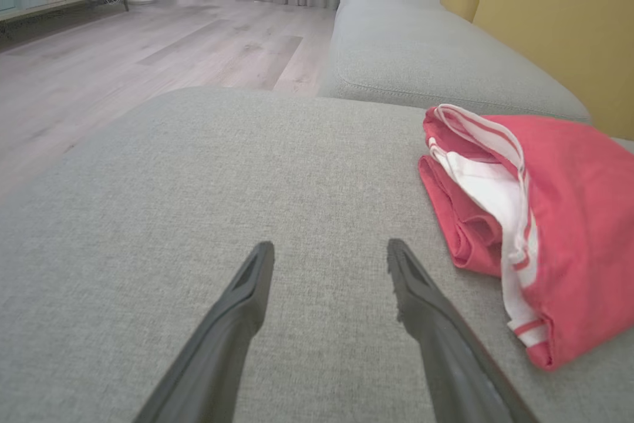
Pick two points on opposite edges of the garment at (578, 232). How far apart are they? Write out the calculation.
Physical size: about 16.6 cm
Opposite edges: (515, 115), (629, 326)
Apparent size = sqrt((629 - 515)^2 + (326 - 115)^2) = 240 px
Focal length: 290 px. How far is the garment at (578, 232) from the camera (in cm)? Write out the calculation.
Depth = focal length * physical size / apparent size = 290 * 16.6 / 240 = 20.1 cm
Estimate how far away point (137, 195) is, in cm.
20.9
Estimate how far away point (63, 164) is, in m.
0.24
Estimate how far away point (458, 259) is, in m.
0.17
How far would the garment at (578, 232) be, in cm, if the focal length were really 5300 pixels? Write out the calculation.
Depth = focal length * physical size / apparent size = 5300 * 16.6 / 240 = 366.6 cm
